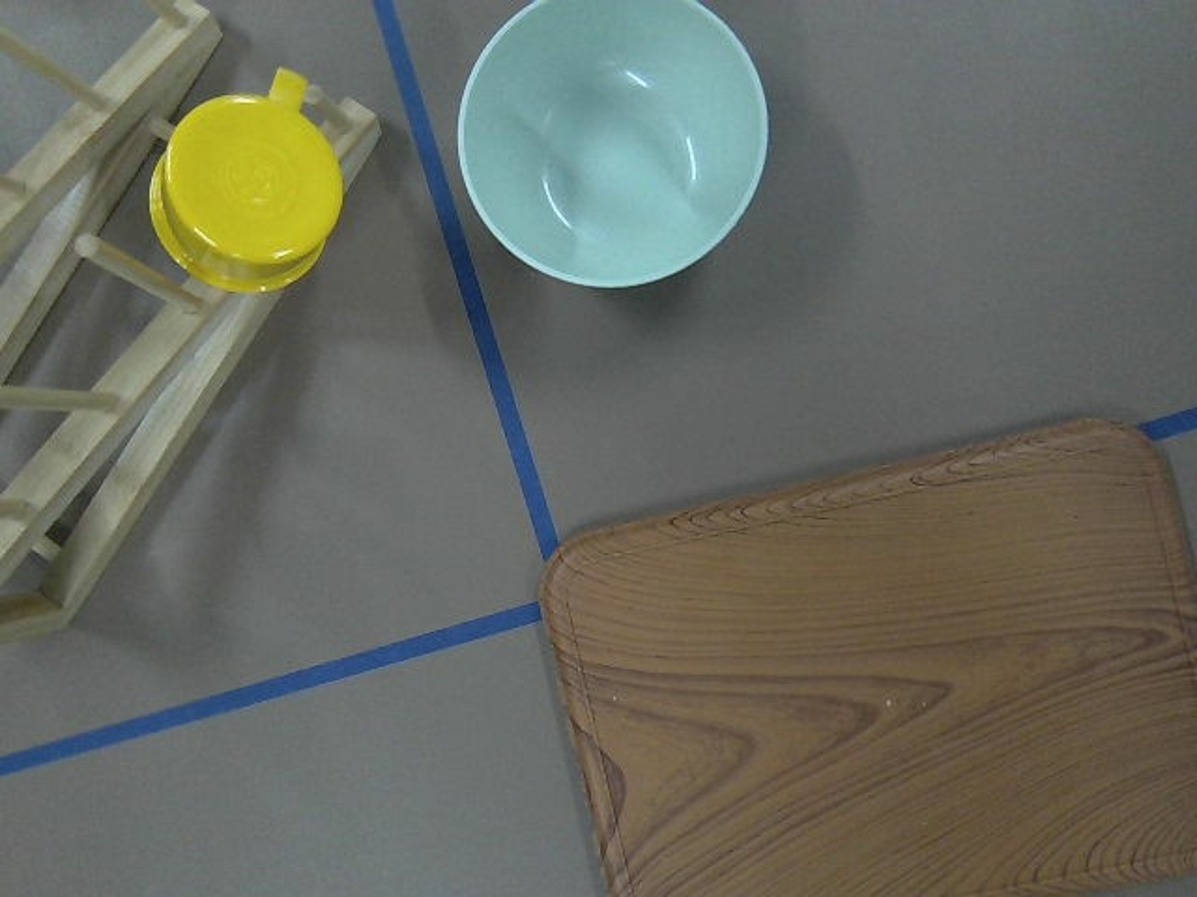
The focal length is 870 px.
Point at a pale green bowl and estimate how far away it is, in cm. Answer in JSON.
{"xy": [612, 126], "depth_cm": 42.2}
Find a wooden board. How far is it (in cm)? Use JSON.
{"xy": [894, 681], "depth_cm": 40.6}
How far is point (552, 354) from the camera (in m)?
0.434
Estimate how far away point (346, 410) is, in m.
0.441
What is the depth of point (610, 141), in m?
0.422
